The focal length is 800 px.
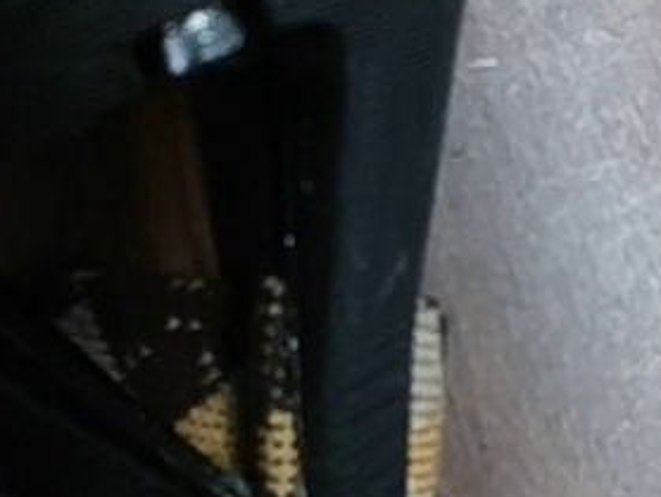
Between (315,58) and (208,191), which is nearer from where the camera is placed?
(315,58)

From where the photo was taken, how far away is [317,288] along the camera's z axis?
0.068m

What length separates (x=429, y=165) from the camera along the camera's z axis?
0.211 ft

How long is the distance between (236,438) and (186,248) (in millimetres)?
30

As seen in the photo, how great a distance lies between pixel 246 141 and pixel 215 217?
0.014 meters

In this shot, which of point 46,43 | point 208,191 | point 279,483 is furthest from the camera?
point 208,191

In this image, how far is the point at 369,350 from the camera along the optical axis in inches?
2.78

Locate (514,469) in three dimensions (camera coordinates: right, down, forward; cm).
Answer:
(2.3, 2.8, 9.8)

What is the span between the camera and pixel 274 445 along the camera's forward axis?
8.6cm

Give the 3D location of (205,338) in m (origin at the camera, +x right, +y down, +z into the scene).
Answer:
(-0.015, 0.011, 0.096)

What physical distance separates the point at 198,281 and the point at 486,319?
0.121 ft

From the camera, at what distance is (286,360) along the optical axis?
0.088 meters

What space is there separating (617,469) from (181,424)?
56 mm

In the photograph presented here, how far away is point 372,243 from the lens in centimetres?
6.5

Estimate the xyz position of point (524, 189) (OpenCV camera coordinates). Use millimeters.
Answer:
(26, -8, 104)

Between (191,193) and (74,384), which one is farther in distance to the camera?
(191,193)

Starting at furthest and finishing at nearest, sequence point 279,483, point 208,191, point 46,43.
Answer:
point 208,191
point 279,483
point 46,43

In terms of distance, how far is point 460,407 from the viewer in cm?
10.0

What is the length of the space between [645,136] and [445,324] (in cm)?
3.8

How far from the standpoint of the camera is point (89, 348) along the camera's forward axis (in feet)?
0.325

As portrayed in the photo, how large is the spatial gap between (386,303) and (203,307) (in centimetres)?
3.5

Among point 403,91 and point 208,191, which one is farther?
point 208,191

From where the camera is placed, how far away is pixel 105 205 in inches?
4.33
